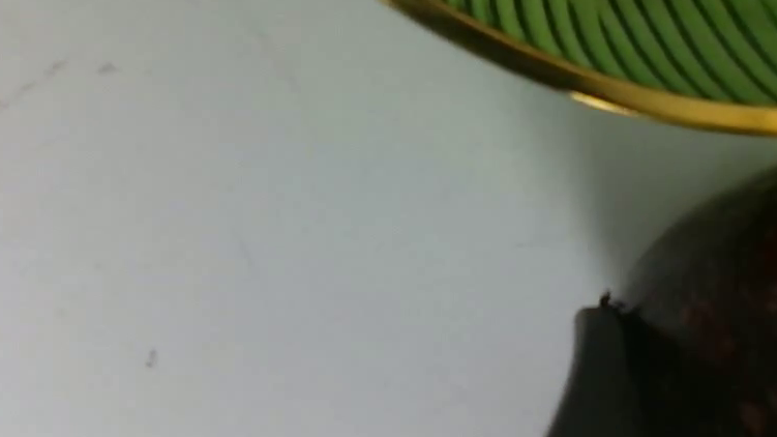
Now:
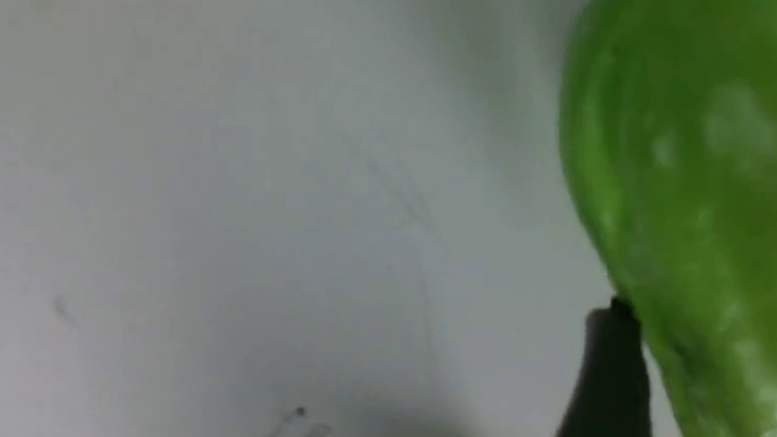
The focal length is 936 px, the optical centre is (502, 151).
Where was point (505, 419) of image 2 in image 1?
out of view
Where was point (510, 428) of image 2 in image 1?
out of view
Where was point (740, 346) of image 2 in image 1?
out of view
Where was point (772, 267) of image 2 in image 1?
out of view
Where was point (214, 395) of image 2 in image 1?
out of view
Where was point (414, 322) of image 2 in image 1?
out of view
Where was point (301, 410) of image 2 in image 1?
out of view
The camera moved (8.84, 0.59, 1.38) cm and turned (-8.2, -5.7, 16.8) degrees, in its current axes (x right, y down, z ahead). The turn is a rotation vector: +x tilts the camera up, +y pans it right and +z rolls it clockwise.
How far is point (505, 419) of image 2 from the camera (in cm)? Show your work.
Same point in image 1: out of view, so can't triangulate
Depth ≈ 15.3 cm
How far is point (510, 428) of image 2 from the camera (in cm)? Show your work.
Same point in image 1: out of view, so can't triangulate
Depth ≈ 15.3 cm
